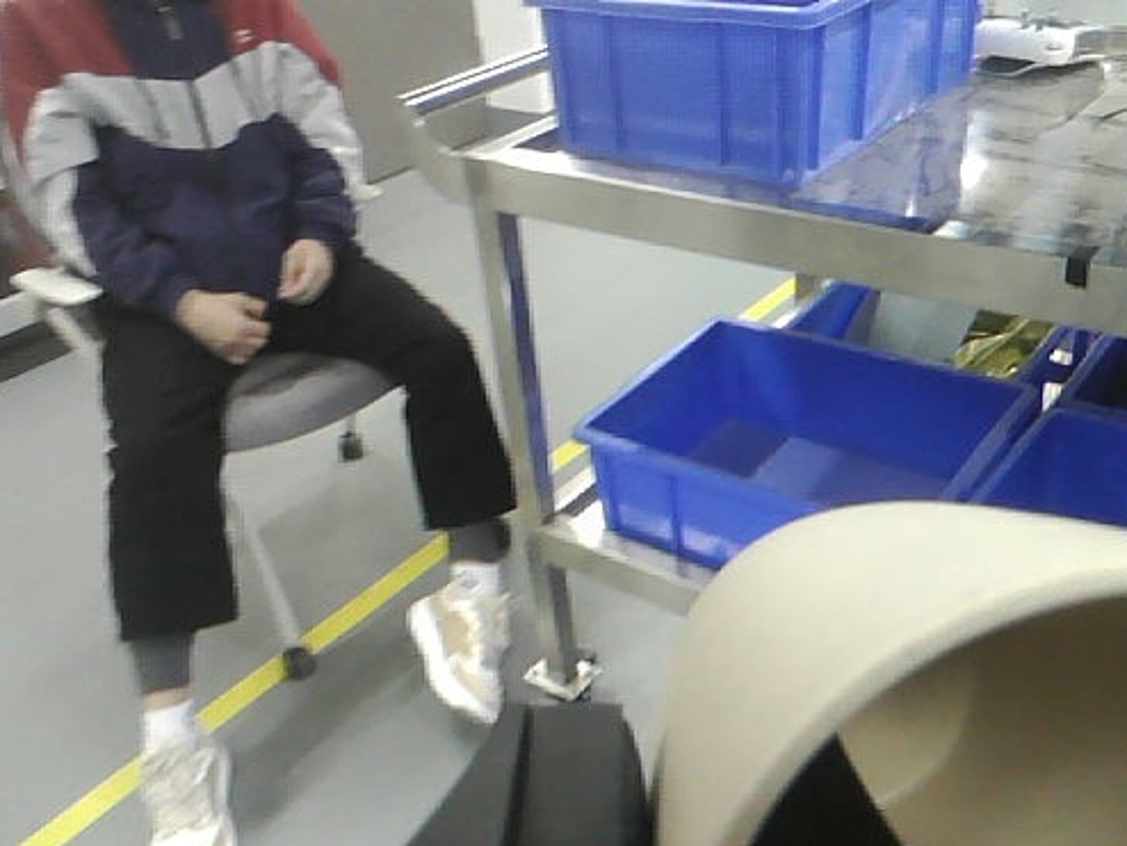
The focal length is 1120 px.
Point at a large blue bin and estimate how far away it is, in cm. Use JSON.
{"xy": [758, 427], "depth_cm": 163.7}
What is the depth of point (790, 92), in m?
1.056
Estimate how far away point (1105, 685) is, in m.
0.146
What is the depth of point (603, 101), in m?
1.183
